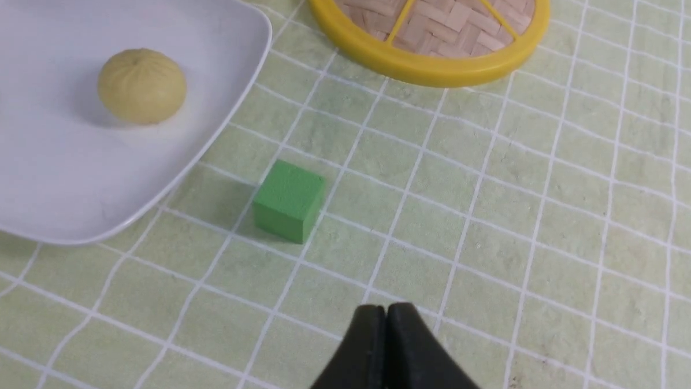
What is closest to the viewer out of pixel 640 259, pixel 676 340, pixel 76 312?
pixel 76 312

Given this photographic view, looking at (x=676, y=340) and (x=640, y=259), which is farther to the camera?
(x=640, y=259)

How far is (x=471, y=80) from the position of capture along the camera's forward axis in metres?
0.438

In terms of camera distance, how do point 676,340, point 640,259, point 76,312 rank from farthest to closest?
point 640,259, point 676,340, point 76,312

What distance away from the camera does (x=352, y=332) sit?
0.325 feet

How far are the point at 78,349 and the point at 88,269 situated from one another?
49mm

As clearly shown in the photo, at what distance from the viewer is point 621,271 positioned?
366mm

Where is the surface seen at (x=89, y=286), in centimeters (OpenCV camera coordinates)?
(-15.2, 5.5, 31.7)

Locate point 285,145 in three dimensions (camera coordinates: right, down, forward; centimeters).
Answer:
(-4.4, -3.6, 38.8)

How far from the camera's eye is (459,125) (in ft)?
1.365

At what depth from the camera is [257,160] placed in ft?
1.240

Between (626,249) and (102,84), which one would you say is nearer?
(102,84)

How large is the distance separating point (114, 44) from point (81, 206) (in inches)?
5.45

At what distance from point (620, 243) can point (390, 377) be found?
340mm

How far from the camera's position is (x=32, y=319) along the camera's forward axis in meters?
0.304

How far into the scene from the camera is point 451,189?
1.267ft

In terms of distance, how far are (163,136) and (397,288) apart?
19.3cm

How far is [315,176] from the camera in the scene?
33.5cm

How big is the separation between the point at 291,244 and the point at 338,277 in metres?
0.038

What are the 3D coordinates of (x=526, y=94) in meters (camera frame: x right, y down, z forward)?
(0.154, -0.086, 0.447)

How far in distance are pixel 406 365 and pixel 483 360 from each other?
0.257m

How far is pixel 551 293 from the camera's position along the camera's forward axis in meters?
0.351
